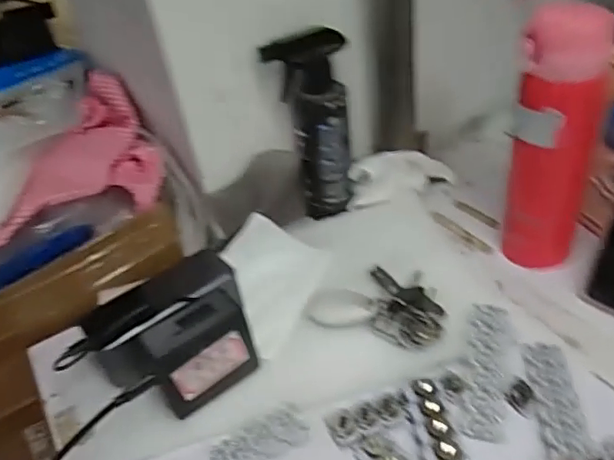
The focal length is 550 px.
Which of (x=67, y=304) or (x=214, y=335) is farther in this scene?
(x=67, y=304)

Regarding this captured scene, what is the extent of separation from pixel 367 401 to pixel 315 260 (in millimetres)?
165

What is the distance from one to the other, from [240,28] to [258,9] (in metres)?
0.023

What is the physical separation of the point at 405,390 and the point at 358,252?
16.2cm

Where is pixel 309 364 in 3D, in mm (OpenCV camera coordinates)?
(2, 110, 453)

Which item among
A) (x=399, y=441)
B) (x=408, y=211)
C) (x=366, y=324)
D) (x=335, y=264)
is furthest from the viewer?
(x=408, y=211)

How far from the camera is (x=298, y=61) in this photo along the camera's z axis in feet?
1.699

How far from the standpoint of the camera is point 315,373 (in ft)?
1.465

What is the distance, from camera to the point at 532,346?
45.1cm

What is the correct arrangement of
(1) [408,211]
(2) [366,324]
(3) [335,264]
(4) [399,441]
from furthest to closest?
(1) [408,211], (3) [335,264], (2) [366,324], (4) [399,441]

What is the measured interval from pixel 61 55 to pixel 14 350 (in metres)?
0.799

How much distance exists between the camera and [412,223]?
580mm

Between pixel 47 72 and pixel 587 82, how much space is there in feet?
3.212

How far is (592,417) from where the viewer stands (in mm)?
394

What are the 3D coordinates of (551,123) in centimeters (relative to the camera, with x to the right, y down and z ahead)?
(19.1, -8.3, 43.3)

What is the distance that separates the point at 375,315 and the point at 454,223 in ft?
0.569

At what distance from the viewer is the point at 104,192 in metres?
0.584

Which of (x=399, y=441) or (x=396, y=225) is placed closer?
(x=399, y=441)

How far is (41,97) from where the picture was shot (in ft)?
2.488

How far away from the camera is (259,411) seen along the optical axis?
16.75 inches

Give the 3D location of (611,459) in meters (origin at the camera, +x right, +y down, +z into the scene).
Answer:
(0.198, 0.149, 0.360)

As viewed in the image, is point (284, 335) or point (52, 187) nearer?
point (284, 335)

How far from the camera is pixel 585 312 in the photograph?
469 mm
